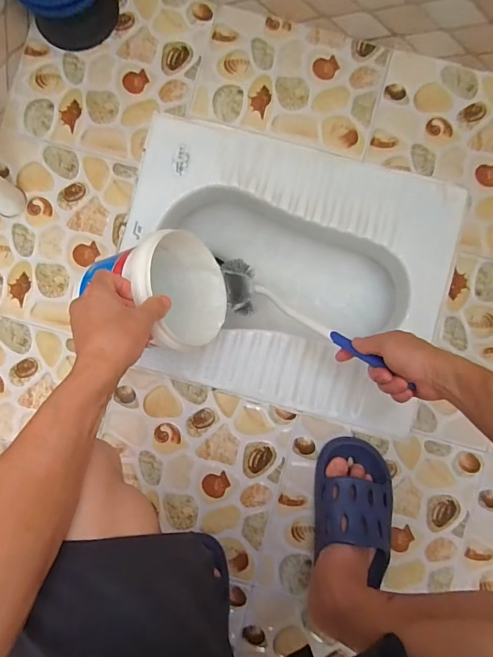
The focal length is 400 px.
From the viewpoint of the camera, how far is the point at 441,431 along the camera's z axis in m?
0.624

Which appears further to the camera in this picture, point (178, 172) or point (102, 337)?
point (178, 172)

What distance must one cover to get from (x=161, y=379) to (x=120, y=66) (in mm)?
528

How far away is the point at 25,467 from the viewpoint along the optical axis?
29.7 cm

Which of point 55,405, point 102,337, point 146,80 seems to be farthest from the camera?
point 146,80

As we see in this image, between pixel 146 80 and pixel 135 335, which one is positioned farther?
pixel 146 80

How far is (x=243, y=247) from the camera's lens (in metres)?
0.767

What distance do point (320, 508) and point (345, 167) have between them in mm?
538

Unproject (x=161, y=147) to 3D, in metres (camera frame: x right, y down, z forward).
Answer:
(-0.141, -0.300, 0.654)

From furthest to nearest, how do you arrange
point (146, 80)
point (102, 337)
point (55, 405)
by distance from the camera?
point (146, 80)
point (102, 337)
point (55, 405)

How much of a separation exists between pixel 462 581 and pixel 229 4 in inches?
39.14

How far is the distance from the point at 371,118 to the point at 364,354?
41.3cm

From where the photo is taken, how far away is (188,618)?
15.75 inches

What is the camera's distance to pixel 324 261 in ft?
2.443

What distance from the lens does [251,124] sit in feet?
2.155

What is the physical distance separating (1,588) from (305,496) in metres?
0.450

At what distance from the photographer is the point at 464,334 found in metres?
0.628

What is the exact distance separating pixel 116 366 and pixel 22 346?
379 mm

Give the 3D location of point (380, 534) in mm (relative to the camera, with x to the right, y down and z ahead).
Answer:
(190, 291, 559)

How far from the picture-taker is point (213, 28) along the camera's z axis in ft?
2.175

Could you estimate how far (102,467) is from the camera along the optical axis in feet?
1.220

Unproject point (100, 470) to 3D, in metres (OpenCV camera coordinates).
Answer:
(-0.135, 0.132, 0.367)
